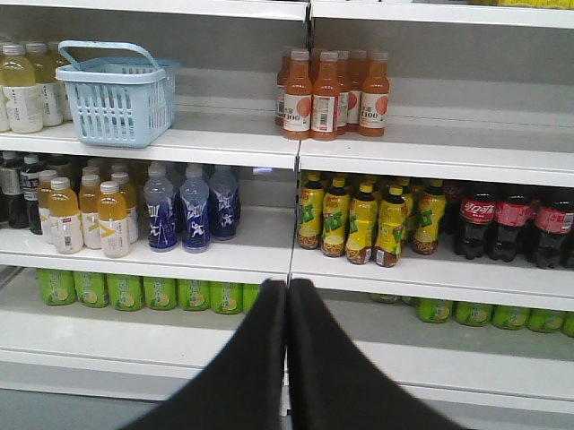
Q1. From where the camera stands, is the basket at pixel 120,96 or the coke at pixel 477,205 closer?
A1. The basket.

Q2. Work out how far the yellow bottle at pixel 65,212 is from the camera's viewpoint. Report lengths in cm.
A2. ~105.3 cm.

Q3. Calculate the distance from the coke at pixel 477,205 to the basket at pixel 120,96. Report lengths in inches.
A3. ~33.6 in.

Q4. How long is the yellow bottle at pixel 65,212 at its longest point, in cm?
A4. ~18.4 cm.

